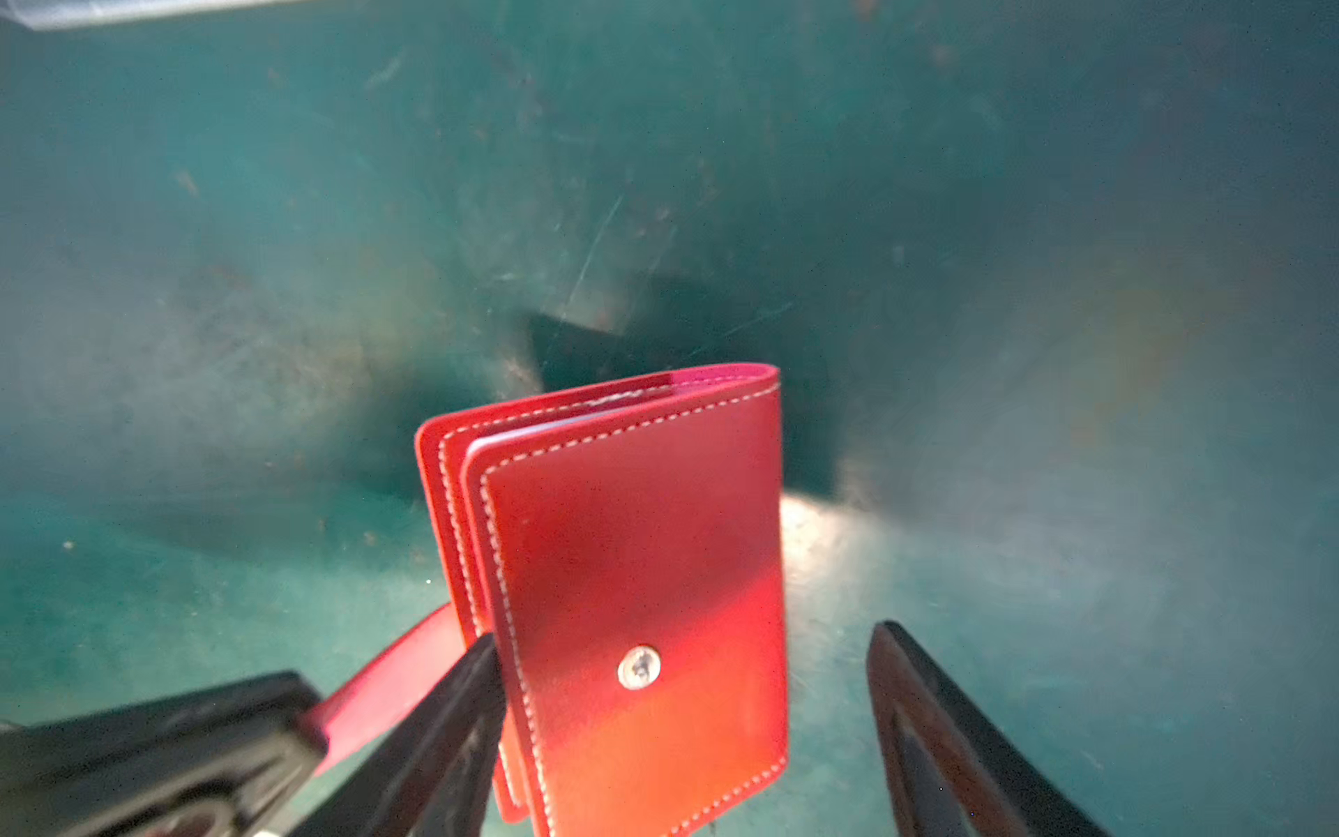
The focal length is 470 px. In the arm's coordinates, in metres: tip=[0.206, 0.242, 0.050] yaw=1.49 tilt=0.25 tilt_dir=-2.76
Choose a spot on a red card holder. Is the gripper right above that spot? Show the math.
Red card holder: at (607, 492)
Spot straight below the gripper: (675, 637)
Offset right in the image ≈ -0.014 m
Offset up in the image ≈ 0.034 m
Image right, in the arm's axes = (cos(yaw), sin(yaw)) = (cos(1.49), sin(1.49)) = (0.081, 0.997)
Image up, in the arm's axes = (-sin(yaw), cos(yaw)) = (-0.997, 0.081)
Move = offset right · image right + offset up · image up = -0.014 · (0.081, 0.997) + 0.034 · (-0.997, 0.081) = (-0.035, -0.011) m
Target = tip + move = (0.206, 0.242) + (-0.035, -0.011) = (0.171, 0.231) m
Distance to move = √((-0.035)² + (-0.011)²) = 0.037 m
Lined up (within 0.02 m)? 0.037 ≥ 0.02, so no
